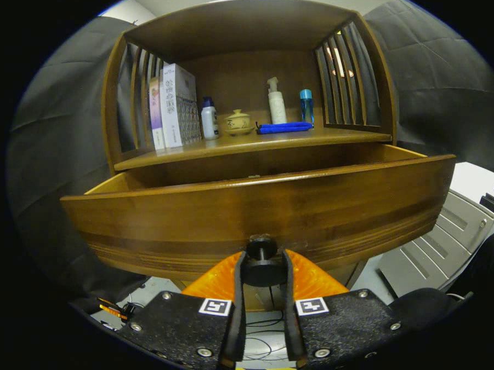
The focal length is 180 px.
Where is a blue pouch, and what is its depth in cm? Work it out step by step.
Location: (285, 127)
Edge pixels: (256, 130), (313, 125)
Span in pixels = sqrt((313 - 256)**2 + (130 - 125)**2) = 57 px
Actual span ~ 14.2 cm
Distance from the camera = focal length * actual span / span in pixels = 180 * 14.2 / 57 = 44.8 cm
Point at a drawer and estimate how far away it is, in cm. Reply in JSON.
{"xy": [259, 217], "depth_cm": 13.7}
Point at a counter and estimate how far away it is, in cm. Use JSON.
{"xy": [247, 142], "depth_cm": 27.3}
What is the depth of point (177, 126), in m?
0.36
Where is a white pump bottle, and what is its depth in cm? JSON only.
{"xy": [276, 101], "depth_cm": 47.0}
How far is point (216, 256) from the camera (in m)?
0.15
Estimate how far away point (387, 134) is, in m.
0.27
